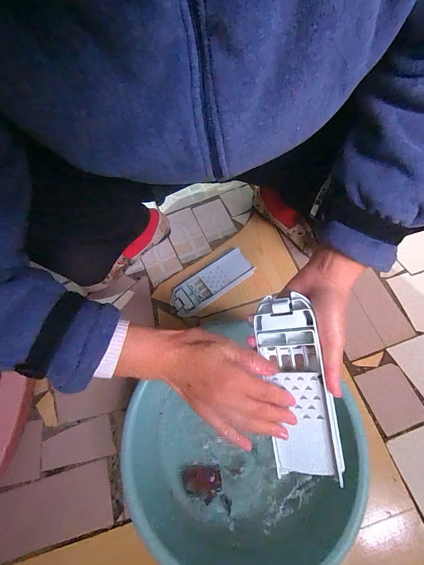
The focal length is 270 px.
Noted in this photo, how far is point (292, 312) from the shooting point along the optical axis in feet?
0.937

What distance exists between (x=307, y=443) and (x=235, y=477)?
216mm

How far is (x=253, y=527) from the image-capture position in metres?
0.399

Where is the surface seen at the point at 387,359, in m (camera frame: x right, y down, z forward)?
(0.338, 0.149, 0.531)

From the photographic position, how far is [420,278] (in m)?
0.602

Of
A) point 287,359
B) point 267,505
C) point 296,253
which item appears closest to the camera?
point 287,359

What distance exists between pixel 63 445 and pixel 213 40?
73.8 centimetres

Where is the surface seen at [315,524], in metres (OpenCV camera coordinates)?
(0.145, 0.338, 0.384)

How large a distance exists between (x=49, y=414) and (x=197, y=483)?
296 mm

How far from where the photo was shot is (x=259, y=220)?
658mm

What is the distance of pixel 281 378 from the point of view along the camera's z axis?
0.977 ft

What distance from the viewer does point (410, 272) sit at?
0.611 meters

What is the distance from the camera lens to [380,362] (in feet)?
1.736

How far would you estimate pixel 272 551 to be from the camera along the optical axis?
0.377m

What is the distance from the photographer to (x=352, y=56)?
181mm

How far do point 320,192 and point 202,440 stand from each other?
1.412ft

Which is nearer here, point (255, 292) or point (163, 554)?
point (163, 554)

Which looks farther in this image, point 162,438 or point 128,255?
point 128,255

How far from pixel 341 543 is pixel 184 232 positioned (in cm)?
58.9

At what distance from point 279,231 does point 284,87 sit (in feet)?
1.529

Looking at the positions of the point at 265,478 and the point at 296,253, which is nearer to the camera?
the point at 265,478

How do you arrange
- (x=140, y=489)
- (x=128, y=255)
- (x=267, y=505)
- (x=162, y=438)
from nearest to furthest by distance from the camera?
(x=140, y=489)
(x=267, y=505)
(x=162, y=438)
(x=128, y=255)

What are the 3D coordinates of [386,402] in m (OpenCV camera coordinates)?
(0.316, 0.218, 0.498)
